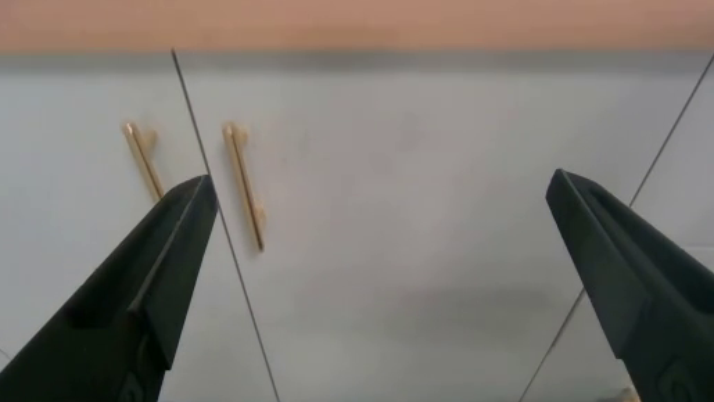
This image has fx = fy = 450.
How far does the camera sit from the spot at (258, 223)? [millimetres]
449
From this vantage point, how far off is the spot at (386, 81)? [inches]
13.5
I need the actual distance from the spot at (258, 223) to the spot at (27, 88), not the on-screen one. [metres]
0.221
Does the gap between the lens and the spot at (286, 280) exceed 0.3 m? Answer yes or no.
yes
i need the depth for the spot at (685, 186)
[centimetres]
42.0
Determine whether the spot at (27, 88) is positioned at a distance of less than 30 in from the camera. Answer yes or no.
yes
